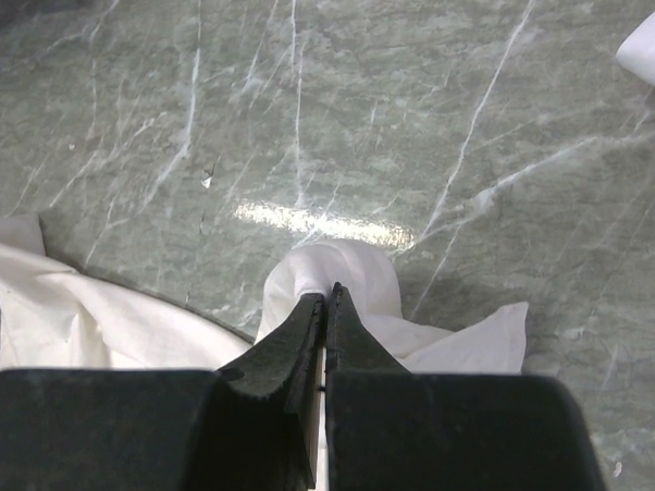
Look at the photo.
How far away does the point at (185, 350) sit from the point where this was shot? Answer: Roughly 371 mm.
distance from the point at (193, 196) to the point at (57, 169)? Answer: Roughly 178 mm.
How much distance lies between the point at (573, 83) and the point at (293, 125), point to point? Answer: Roughly 207 mm.
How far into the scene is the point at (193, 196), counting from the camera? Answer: Roughly 385 mm.
